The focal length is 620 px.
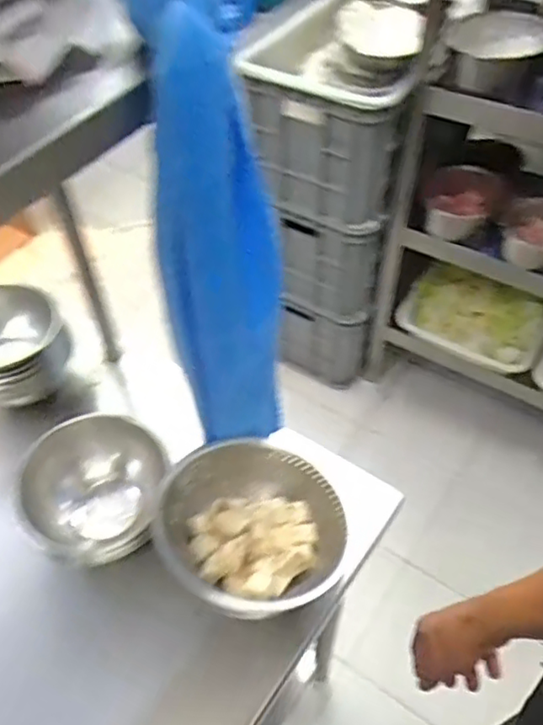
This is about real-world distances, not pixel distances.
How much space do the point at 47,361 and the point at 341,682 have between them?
1066 millimetres

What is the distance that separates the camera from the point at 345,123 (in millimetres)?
1394

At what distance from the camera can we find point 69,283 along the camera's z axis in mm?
805

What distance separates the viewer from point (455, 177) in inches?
62.44

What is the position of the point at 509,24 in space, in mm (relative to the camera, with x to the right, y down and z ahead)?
(483, -687, 1342)

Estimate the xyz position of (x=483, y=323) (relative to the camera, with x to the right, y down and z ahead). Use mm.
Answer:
(609, -109, 1835)

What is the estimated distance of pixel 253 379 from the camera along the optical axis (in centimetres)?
66.9

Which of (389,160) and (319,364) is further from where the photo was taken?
(319,364)

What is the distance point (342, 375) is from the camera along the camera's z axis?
2.00 m

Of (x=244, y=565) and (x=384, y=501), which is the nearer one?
(x=244, y=565)

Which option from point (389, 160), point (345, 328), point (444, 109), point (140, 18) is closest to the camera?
point (140, 18)

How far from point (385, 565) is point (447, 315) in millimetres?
727

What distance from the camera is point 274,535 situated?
0.63 m

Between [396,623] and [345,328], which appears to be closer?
[396,623]

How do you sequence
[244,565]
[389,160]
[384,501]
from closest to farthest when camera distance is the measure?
[244,565] < [384,501] < [389,160]

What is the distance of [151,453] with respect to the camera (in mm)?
701

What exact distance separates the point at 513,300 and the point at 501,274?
13.68 inches

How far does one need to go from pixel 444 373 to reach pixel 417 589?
0.66 m

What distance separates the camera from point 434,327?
6.066 ft

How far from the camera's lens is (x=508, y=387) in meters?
1.69

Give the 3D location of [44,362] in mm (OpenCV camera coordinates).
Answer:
(-299, 0, 795)

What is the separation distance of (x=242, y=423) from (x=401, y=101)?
902 mm

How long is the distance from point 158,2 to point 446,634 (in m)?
0.66
